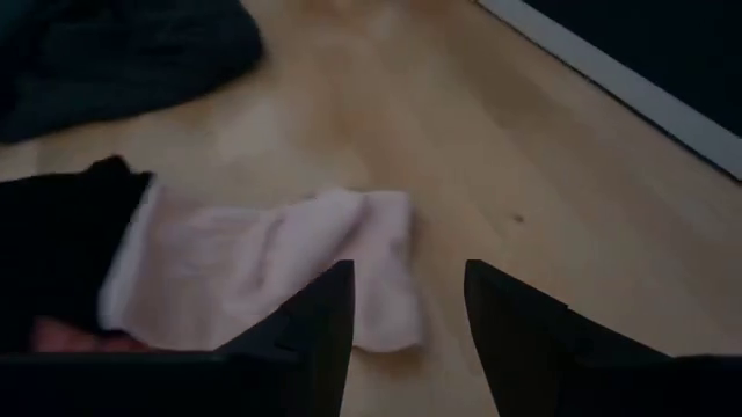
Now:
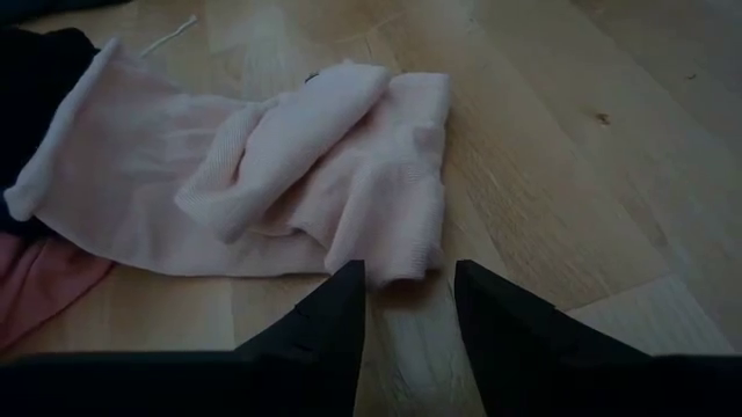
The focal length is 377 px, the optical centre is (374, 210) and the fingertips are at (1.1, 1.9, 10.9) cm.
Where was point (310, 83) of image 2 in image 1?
[308, 205]
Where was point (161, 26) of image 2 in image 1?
[178, 137]
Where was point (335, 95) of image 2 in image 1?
[328, 218]
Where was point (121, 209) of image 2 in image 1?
[172, 310]
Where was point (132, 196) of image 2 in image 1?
[179, 296]
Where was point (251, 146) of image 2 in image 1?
[269, 259]
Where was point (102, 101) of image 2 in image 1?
[156, 229]
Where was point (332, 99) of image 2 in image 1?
[325, 221]
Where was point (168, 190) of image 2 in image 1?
[205, 289]
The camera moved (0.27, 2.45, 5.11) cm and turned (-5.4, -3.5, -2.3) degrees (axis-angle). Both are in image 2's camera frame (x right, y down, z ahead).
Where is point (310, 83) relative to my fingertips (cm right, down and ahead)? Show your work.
Same point in image 1: (308, 205)
Lens distortion: small
Corrected for the turn = (308, 205) rotated by (5.4, 3.5, 2.3) degrees = (332, 167)
Parallax in y = 167 - 83 = 84 px
Pixels from centre = 167 - 210 = -43 px
Depth = (focal length * move down - pixels from centre * move ahead) / parallax = (377 * 2.45 - (-43) * 5.11) / 84 = (923.65 - (-219.73)) / 84 = 1143.38 / 84 = 13.6 cm
Right of the camera = (x - centre x) * depth / focal length = (310 - 374) * 13.6 / 377 = -2.3 cm
Down from the camera = (y - centre y) * depth / focal length = (83 - 210) * 13.6 / 377 = -4.6 cm
Offset = (right, down, depth) - fingertips = (-2.3, -4.6, 13.6) - (1.1, 1.9, 10.9) = (-3.4, -6.5, 2.7) cm
Would the fingertips close on that exact spot? no
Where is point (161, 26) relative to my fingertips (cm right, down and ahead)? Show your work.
Same point in image 1: (178, 137)
Lens distortion: small
Corrected for the turn = (178, 137) rotated by (5.4, 3.5, 2.3) degrees = (206, 95)
Parallax in y = 95 - 26 = 69 px
Pixels from centre = 95 - 210 = -115 px
Depth = (focal length * move down - pixels from centre * move ahead) / parallax = (377 * 2.45 - (-115) * 5.11) / 69 = (923.65 - (-587.65)) / 69 = 1511.3 / 69 = 21.9 cm
Right of the camera: about -12.5 cm
Down from the camera: about -10.9 cm
Offset = (right, down, depth) - fingertips = (-12.5, -10.9, 21.9) - (1.1, 1.9, 10.9) = (-13.6, -12.8, 11.0) cm
Would the fingertips close on that exact spot? no
